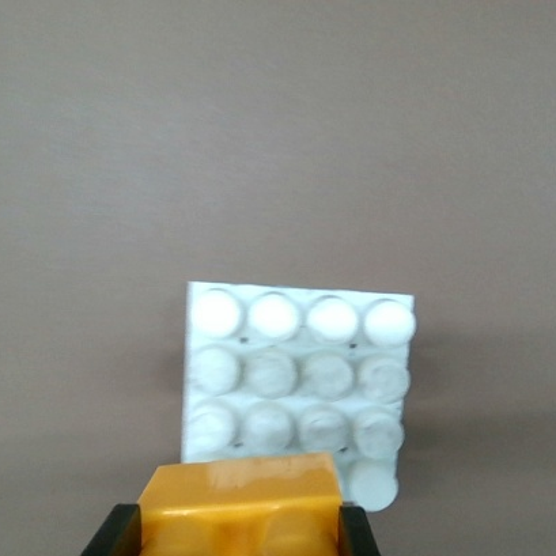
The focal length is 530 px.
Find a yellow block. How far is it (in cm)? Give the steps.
Pixel: (235, 529)
Edges: (142, 552), (335, 537)
Apparent size = sqrt((335 - 142)^2 + (552 - 537)^2) = 194 px
Real size: about 5.3 cm
Distance = focal length * real size / apparent size = 530 * 5.3 / 194 = 14.5 cm
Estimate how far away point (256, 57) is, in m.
0.283
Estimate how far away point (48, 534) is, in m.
0.320
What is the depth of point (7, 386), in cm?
30.5
